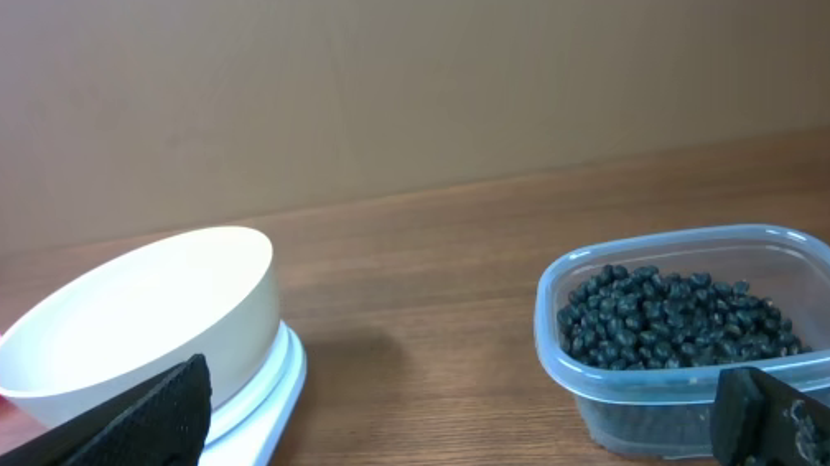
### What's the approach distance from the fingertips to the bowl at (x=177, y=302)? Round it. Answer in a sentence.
The bowl at (x=177, y=302) lies ahead of the gripper tips, along the gripper axis, by 26 centimeters.

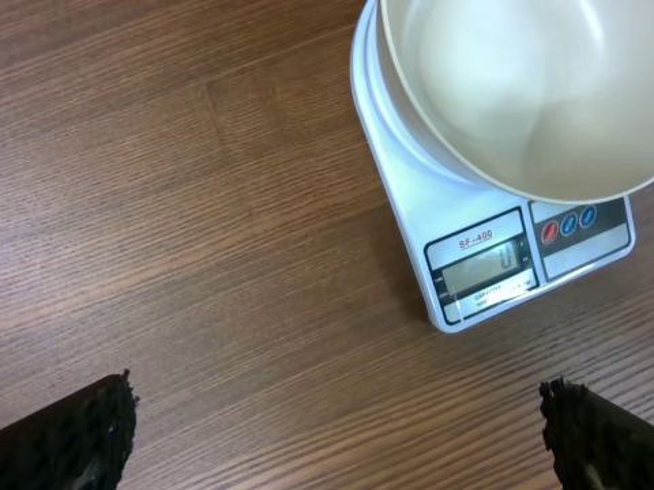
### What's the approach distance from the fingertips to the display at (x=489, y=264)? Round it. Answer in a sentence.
The display at (x=489, y=264) lies ahead of the gripper tips, along the gripper axis, by 17 centimeters.

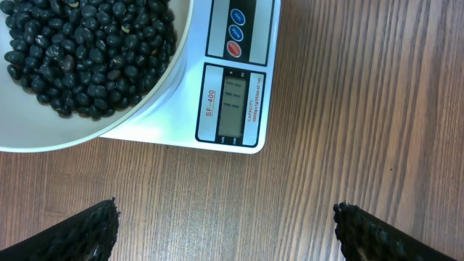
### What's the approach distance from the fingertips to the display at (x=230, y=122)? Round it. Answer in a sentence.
The display at (x=230, y=122) lies ahead of the gripper tips, along the gripper axis, by 12 centimeters.

